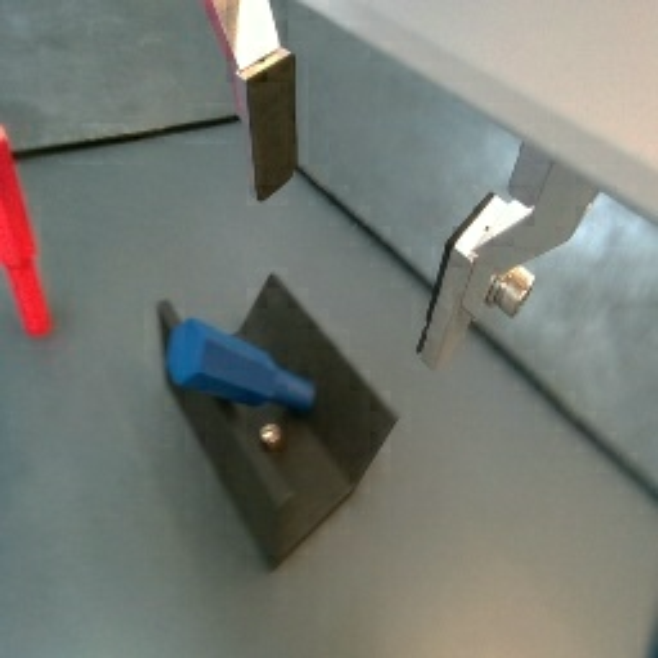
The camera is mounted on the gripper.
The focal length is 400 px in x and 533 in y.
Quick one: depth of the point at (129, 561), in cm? Looks like 19.6 cm.
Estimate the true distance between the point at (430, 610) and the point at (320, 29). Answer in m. Close to 0.493 m.
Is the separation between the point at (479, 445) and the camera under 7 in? nope
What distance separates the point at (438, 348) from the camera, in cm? The depth is 12.0 cm.
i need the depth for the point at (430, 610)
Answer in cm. 20.6 cm.
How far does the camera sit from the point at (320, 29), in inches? The depth is 19.7 in.
